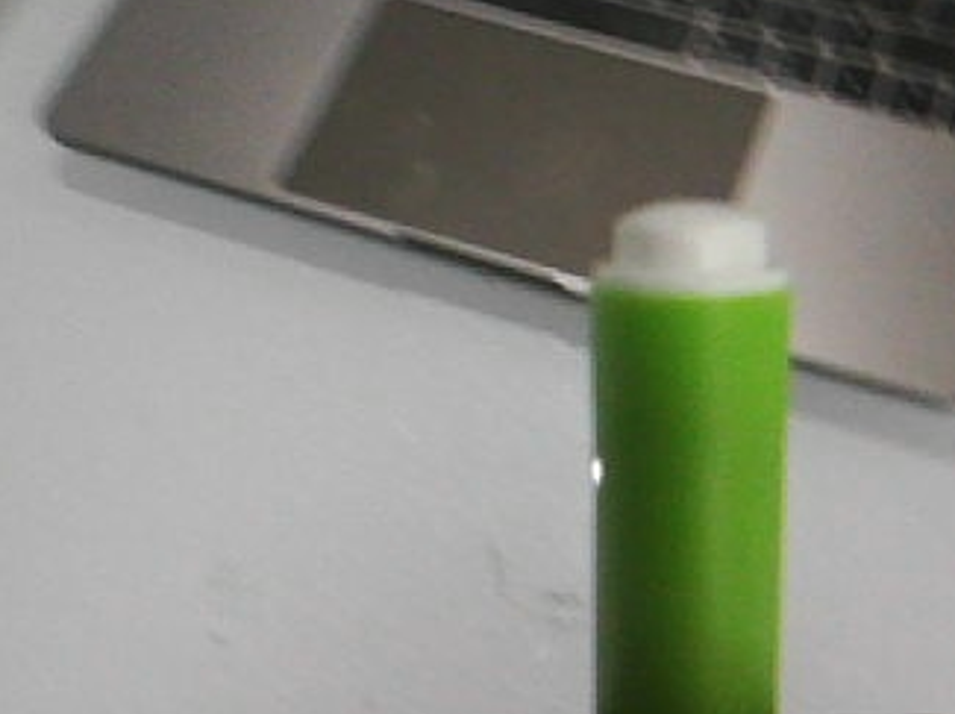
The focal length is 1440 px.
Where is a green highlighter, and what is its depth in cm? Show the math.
Position in the image: (692, 309)
Opposite edges: (597, 691), (777, 691)
Apparent span = 777 − 597 = 180 px
Physical span ≈ 1.3 cm
Depth = focal length × physical span / apparent span = 1440 × 1.3 / 180 = 10.4 cm
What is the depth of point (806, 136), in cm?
45.5
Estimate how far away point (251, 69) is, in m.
0.47
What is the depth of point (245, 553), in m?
0.40
